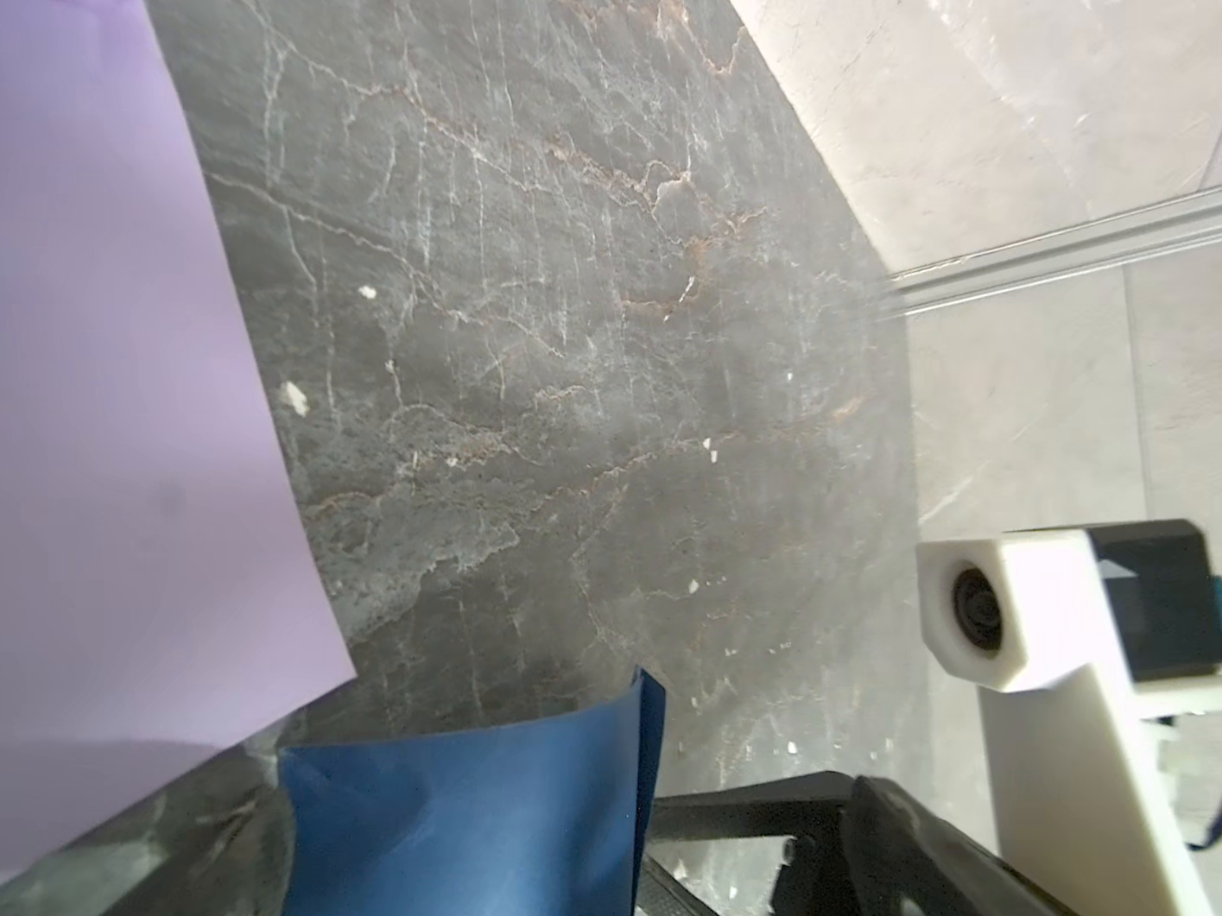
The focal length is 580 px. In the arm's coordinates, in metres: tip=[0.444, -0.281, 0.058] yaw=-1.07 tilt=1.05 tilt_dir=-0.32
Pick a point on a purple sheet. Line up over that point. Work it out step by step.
Purple sheet: pixel (34, 598)
Where the gripper would land: (422, 779)
Offset right in the image ≈ -0.063 m
Offset up in the image ≈ 0.035 m
Image right, in the arm's axes = (cos(yaw), sin(yaw)) = (cos(-1.07), sin(-1.07)) = (0.480, -0.877)
Image up, in the arm's axes = (-sin(yaw), cos(yaw)) = (0.877, 0.480)
Move = offset right * image right + offset up * image up = -0.063 * (0.480, -0.877) + 0.035 * (0.877, 0.480) = (0.000, 0.072) m
Target = tip + move = (0.444, -0.281) + (0.000, 0.072) = (0.444, -0.209) m
Distance to move = sqrt(0.000^2 + 0.072^2) = 0.072 m
Lined up before moving (within 0.02 m)? 0.072 >= 0.02, so no
